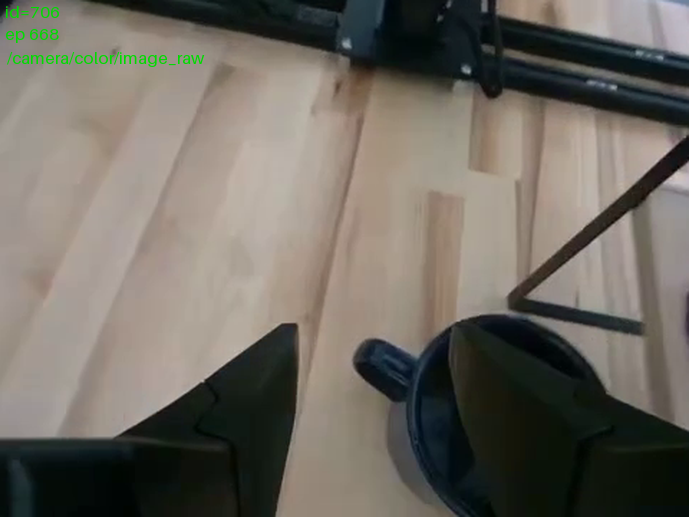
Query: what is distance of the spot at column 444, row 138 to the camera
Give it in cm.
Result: About 39.8 cm
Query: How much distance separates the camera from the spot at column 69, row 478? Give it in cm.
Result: About 3.5 cm
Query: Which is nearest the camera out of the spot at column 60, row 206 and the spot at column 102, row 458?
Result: The spot at column 102, row 458
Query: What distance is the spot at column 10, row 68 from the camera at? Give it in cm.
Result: About 38.7 cm
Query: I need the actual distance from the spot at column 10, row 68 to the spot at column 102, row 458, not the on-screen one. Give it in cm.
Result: About 47.5 cm
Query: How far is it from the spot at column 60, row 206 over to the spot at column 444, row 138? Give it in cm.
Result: About 30.6 cm
